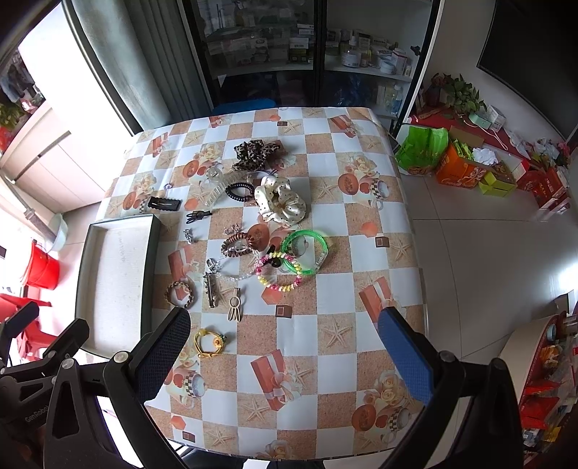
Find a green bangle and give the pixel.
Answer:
(305,250)

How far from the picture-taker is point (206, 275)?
0.361 metres

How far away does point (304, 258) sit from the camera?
0.370m

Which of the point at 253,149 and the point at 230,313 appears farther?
the point at 253,149

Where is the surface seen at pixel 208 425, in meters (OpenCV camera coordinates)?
(-0.126, 0.305, 0.269)

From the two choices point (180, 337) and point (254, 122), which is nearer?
point (180, 337)

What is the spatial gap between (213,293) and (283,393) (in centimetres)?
20.0

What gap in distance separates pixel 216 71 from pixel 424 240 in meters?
1.253

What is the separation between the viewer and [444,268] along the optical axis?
2.949 ft

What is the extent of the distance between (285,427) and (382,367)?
0.603 feet

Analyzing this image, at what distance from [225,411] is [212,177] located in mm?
433

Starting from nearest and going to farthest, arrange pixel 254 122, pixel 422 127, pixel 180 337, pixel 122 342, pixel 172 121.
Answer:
pixel 180 337 → pixel 122 342 → pixel 254 122 → pixel 172 121 → pixel 422 127

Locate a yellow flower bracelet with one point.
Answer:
(210, 342)

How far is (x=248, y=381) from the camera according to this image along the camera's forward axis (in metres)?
0.301

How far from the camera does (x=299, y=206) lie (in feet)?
1.285

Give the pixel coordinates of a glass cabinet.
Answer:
(289, 53)

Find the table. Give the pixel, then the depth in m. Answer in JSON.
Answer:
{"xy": [325, 223], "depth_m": 0.390}

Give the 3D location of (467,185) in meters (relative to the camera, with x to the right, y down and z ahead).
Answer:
(1.168, -0.383, 1.012)

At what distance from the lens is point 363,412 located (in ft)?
0.872

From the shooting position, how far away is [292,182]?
428 mm

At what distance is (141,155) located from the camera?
1.637 feet
